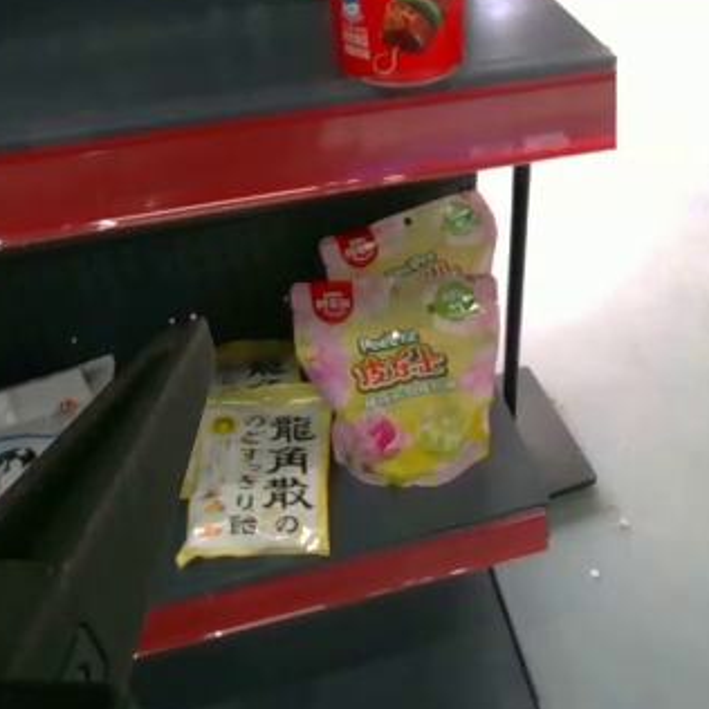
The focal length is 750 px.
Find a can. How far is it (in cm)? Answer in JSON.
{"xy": [400, 3], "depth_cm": 33.5}
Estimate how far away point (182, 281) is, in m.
0.783
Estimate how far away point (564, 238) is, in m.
1.976
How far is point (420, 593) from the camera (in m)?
1.094
